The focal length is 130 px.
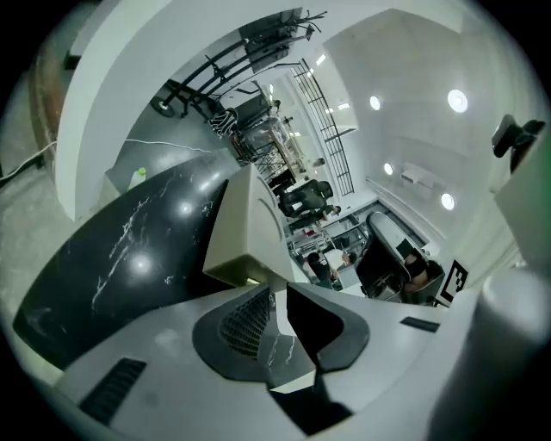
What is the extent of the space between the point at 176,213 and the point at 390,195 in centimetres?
717.0

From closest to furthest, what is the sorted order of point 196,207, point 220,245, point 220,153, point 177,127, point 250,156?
point 220,245 → point 196,207 → point 220,153 → point 177,127 → point 250,156

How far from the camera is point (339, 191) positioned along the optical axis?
21.953 feet

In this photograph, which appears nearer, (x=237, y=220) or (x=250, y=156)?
(x=237, y=220)

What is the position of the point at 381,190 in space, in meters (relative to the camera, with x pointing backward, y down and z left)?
(-5.358, -1.393, -5.150)

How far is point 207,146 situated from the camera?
4.508ft

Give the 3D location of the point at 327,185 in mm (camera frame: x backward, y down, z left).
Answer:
(-1839, -497, -740)

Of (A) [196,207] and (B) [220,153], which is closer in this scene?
(A) [196,207]

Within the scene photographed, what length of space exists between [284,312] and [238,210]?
0.782 feet

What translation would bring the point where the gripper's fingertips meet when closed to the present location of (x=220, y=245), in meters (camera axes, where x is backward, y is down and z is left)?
(-0.019, -0.025, 0.069)

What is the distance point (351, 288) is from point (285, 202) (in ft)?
12.454

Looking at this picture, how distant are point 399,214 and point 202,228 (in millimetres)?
6941

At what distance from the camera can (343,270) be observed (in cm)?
453.9

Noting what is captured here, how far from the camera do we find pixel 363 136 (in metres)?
5.072

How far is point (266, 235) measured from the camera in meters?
0.168

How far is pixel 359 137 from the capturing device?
5176 millimetres

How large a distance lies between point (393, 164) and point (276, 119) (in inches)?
229.88

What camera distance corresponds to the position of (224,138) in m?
1.984

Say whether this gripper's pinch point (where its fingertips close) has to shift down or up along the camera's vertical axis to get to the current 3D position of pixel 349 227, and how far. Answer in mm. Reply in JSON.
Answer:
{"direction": "down", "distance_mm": 389}

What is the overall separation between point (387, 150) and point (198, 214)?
24.171 ft

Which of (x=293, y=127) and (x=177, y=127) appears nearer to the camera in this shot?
(x=177, y=127)

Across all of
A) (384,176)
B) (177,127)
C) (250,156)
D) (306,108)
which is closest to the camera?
(177,127)

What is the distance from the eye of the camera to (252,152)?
252.1 cm

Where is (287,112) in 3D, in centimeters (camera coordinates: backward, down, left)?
(-459.4, -453.7, -38.0)

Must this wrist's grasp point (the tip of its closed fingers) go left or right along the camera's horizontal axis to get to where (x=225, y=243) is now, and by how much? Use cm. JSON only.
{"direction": "left", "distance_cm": 6.2}

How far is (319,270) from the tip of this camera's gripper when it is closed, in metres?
2.154

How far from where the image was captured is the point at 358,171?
20.346ft
